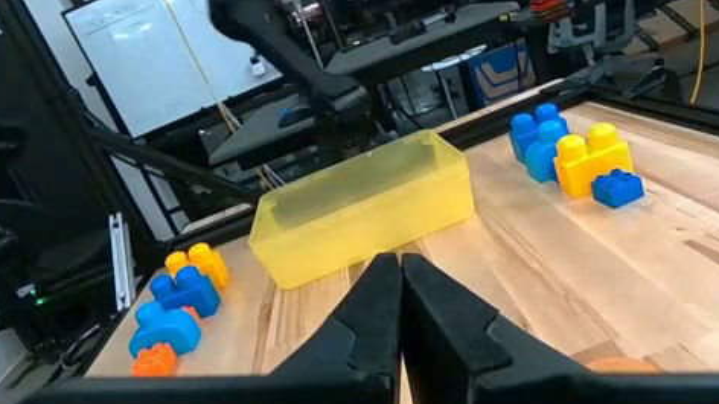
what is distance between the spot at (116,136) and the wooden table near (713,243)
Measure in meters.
About 0.727 m.
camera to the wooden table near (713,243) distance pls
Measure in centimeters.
About 36.7 cm.
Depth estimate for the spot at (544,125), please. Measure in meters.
About 0.561 m.
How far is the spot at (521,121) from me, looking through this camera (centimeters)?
About 59.7 cm.
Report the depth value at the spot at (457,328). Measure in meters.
About 0.071 m.
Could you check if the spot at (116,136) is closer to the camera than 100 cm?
Yes.
